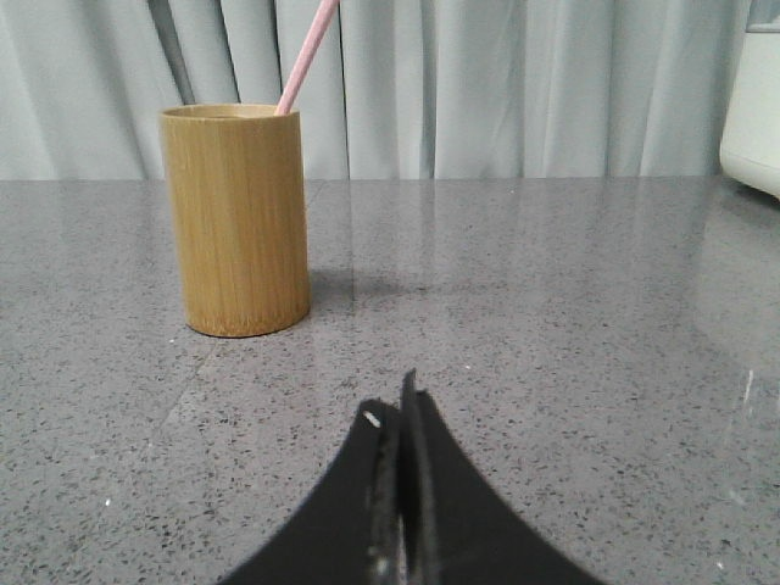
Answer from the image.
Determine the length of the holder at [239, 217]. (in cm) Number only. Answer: 14.8
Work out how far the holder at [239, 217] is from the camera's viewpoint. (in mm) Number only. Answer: 337
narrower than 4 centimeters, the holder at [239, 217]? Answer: Nope.
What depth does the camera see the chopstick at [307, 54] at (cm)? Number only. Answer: 32.8
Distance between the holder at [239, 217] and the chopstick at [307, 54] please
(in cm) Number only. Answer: 9.7
